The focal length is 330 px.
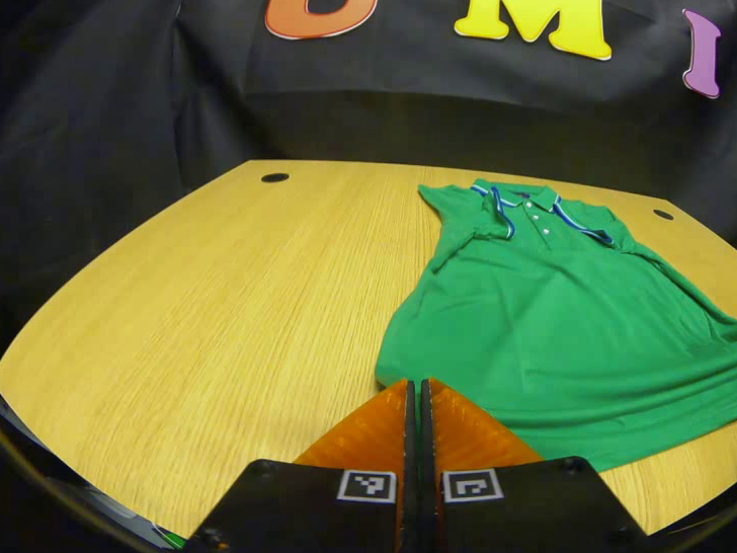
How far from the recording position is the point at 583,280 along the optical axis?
283mm

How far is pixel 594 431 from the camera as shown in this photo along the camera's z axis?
0.153 m

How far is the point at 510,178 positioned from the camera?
587 millimetres

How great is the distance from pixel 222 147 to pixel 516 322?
78.3 cm

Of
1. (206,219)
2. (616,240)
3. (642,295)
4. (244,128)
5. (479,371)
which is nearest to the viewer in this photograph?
(479,371)

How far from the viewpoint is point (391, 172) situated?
596 millimetres

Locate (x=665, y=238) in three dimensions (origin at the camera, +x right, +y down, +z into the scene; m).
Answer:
(0.494, -0.065, 0.369)

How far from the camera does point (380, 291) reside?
29.4 cm

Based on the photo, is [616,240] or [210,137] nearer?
[616,240]

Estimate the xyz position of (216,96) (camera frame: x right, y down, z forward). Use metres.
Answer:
(-0.398, -0.479, 0.614)

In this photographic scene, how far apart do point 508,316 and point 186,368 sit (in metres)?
0.267

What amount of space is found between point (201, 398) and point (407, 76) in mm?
668

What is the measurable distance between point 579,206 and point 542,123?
9.02 inches

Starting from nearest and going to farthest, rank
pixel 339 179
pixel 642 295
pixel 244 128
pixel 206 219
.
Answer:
pixel 642 295
pixel 206 219
pixel 339 179
pixel 244 128

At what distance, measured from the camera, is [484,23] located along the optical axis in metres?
0.427

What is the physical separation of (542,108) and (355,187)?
0.422 meters

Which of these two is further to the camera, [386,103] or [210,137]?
[210,137]

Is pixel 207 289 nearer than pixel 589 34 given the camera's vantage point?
Yes

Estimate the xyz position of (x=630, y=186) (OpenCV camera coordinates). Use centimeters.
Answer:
(59.9, -23.2, 54.1)

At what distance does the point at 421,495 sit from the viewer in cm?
6.9

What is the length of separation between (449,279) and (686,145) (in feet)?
2.458

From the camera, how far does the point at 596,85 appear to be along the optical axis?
429mm

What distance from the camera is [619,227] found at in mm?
379
